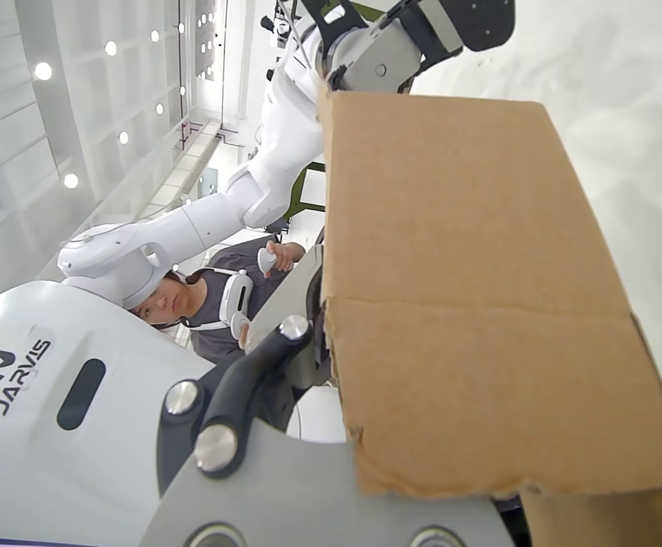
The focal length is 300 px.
(1) For this image, determine the depth of the point at <614, 75>.
(A) 13 cm
(B) 27 cm
(C) 18 cm
Solution: C
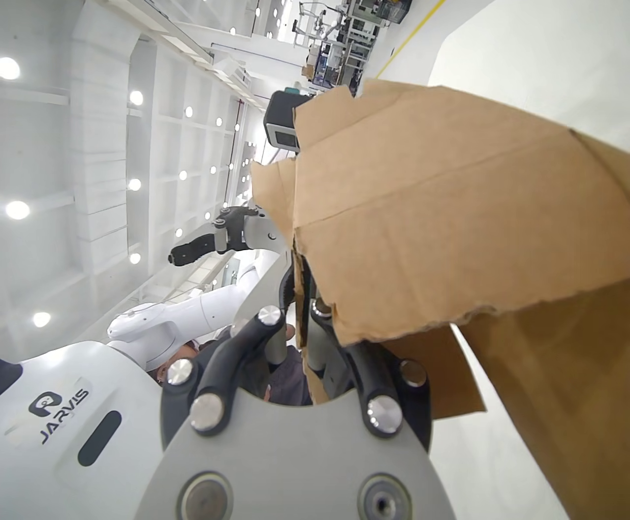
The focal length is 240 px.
(2) For this image, determine the depth of the point at <85, 47>.
(A) 298 cm
(B) 151 cm
(C) 39 cm
(D) 77 cm
Solution: A
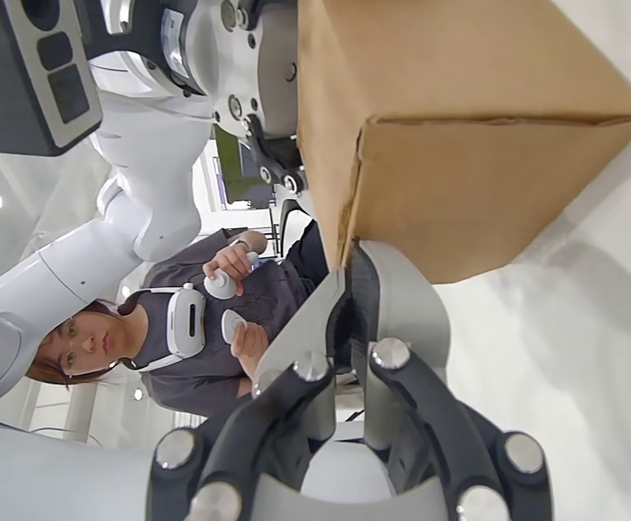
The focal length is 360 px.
(3) For this image, determine the depth of the point at <560, 282>.
(A) 25 cm
(B) 12 cm
(C) 51 cm
(D) 108 cm
Solution: B
